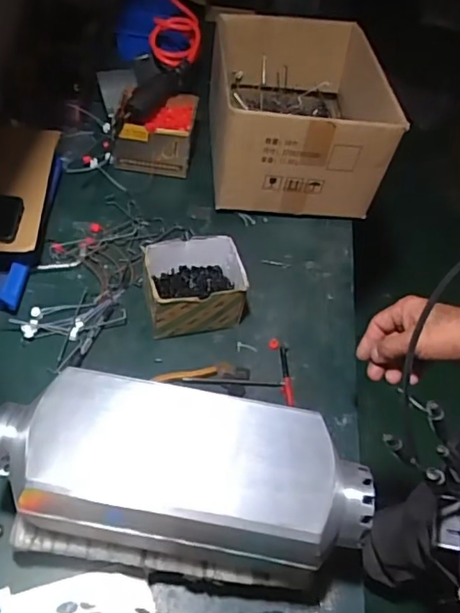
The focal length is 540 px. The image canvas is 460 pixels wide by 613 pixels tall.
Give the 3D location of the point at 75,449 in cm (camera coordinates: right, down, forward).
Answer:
(-14.6, 13.4, 50.7)

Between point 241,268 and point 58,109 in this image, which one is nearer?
point 241,268

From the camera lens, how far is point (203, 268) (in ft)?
2.88

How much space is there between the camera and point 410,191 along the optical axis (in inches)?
88.04

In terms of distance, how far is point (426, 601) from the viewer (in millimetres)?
1289

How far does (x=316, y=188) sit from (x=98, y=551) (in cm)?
67.4

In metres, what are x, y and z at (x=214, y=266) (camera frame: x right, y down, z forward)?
(-0.026, -0.065, 0.878)

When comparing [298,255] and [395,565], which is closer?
[298,255]

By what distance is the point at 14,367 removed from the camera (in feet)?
2.49

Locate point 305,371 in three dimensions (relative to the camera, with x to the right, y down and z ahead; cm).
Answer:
(11.2, 9.6, 82.4)

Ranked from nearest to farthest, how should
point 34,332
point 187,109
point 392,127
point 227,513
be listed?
point 227,513, point 34,332, point 392,127, point 187,109

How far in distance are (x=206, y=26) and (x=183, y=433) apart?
1.27 metres

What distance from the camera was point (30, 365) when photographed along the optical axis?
763mm

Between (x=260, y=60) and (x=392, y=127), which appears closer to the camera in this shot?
(x=392, y=127)

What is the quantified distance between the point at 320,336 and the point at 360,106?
611 mm

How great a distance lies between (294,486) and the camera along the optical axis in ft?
1.70

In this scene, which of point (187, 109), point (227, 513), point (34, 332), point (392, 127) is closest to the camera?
point (227, 513)

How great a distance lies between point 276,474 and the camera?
0.52 meters

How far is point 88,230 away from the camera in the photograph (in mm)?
933

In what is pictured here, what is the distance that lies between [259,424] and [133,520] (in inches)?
5.85

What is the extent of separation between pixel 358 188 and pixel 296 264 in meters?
0.18

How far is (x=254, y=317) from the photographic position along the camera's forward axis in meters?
0.87

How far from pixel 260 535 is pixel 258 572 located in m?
0.11
